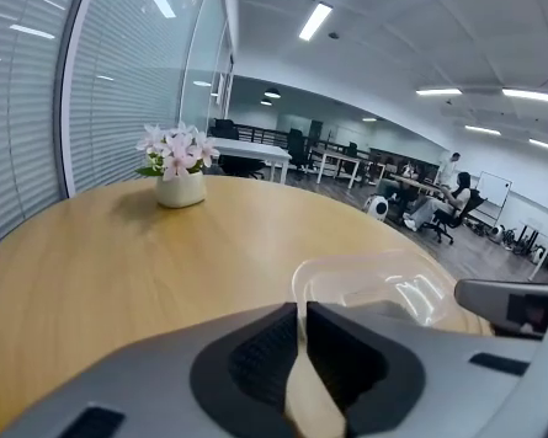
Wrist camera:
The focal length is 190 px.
**Question:** Depth reading at the spot at pixel (222, 142)? A rough figure will do. Spell it out.
**Answer:** Seven feet.

**Question:** From this vantage point, how far off is the spot at pixel (362, 144)? A rough figure will do. Spell it out.
**Answer:** Sixteen feet.

**Question:** What is the distance between the camera and the spot at pixel (208, 272)? A rough figure will do. Spell it out.
**Answer:** One foot.

**Question:** Let me know the depth of the spot at pixel (223, 201). A rough figure will do. Spell it out.
**Answer:** Two feet.

**Question:** Say the depth of the spot at pixel (261, 48). A rough figure will do. Spell it out.
**Answer:** Ten feet.

**Question:** How far into the scene is the spot at pixel (187, 94), counting from the camera? A rough figure will do. Spell it out.
**Answer:** Four feet.

